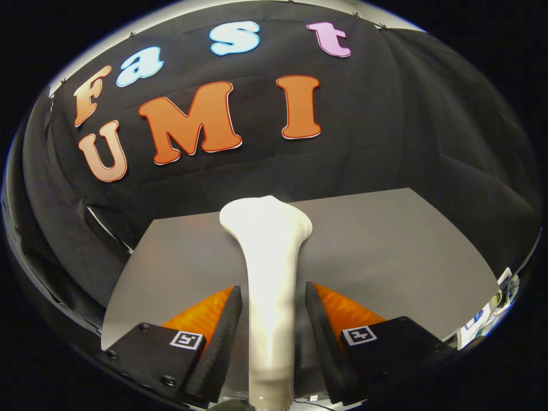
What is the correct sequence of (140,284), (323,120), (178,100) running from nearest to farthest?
1. (140,284)
2. (178,100)
3. (323,120)

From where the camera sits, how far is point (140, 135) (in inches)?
19.49

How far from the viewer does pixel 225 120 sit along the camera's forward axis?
1.884 feet

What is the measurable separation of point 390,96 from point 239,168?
0.866 metres

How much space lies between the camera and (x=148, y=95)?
0.423 meters

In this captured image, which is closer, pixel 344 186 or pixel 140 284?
pixel 140 284

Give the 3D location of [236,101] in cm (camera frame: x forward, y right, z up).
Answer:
(55.1, -13.4, 43.2)

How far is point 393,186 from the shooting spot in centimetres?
93.0

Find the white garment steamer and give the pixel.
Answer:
(269, 268)

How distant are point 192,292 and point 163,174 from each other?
0.608m

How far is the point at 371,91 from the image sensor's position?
0.607 metres

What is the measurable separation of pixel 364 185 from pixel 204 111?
0.872 m

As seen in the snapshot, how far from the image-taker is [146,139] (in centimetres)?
51.3

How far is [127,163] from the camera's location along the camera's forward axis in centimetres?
53.2

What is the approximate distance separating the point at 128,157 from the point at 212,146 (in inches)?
14.05

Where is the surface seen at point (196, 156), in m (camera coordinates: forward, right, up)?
(0.609, -0.282, 0.206)

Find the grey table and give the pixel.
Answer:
[392,245]

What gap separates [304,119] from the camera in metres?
0.671

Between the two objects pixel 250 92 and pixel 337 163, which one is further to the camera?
pixel 337 163
